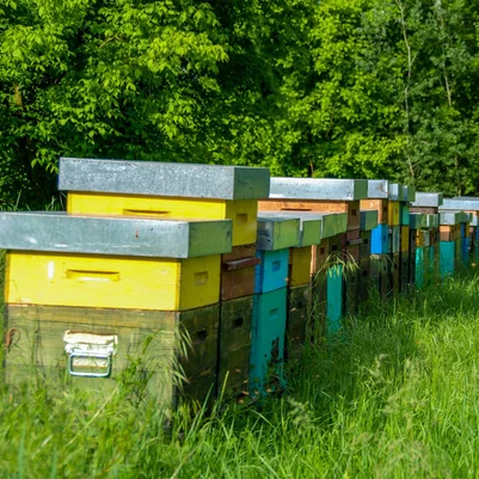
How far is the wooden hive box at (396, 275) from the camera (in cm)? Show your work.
Edge pixels: (396, 253), (396, 293)
True size ≈ 36.2 cm
Size in pixels = 293 - 253 = 40 px
Focal length ≈ 970 px
Depth = focal length · true size / size in pixels = 970 · 36.2 / 40 = 877.9 cm
